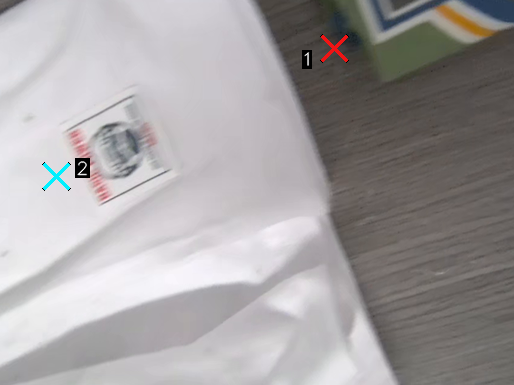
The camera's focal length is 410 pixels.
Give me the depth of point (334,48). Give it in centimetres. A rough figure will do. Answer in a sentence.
Its depth is about 17 cm.
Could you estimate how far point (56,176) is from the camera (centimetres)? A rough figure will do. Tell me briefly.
18 cm from the camera.
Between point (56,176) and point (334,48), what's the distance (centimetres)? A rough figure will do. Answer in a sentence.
My estimate is 13 cm.
